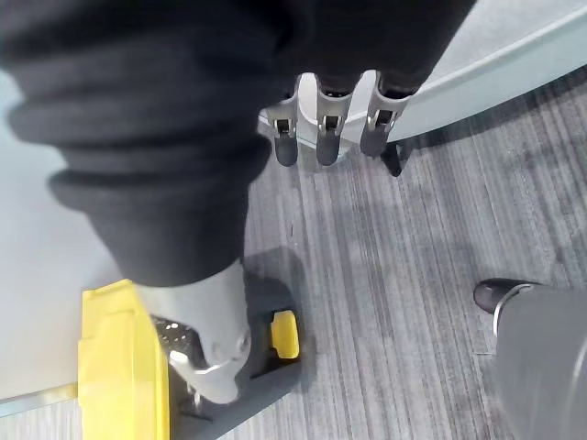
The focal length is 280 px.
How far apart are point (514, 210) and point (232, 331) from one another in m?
0.62

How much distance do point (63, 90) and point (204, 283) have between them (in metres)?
0.04

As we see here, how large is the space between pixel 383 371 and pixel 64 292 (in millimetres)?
765

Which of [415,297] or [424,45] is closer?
[424,45]

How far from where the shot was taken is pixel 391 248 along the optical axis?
0.62m

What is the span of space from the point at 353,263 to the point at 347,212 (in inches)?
5.07

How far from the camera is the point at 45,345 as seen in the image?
612 mm

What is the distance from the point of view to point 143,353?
1.473 feet

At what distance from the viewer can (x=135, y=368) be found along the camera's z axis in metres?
0.44

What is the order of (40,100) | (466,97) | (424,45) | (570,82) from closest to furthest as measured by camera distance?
(40,100) → (424,45) → (466,97) → (570,82)

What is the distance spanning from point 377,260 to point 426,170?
222mm

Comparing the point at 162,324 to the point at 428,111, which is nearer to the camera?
the point at 162,324

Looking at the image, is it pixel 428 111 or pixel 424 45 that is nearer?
pixel 424 45

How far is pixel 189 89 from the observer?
0.144 ft

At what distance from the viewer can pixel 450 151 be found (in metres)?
0.57

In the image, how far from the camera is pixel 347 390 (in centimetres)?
63.1

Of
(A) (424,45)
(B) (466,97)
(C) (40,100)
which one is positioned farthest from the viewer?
(B) (466,97)

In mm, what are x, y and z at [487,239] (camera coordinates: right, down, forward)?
(379, 20, 521)

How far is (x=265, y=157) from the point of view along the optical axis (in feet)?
0.21

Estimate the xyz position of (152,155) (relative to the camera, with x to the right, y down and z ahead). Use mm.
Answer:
(-22, -12, 46)

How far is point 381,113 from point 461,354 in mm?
564

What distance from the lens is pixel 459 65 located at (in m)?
0.26

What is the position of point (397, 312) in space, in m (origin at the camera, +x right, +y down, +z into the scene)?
(0.239, 0.178, 0.593)
